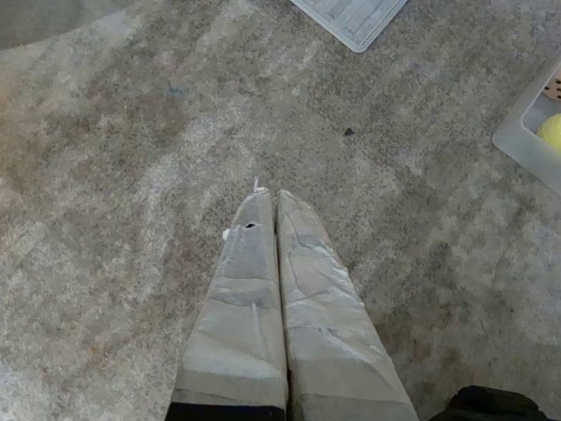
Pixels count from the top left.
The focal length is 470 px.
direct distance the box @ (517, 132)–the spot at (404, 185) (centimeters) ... 14.5
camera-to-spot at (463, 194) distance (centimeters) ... 66.2
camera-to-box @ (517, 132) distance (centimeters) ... 61.8
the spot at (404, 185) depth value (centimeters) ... 65.0
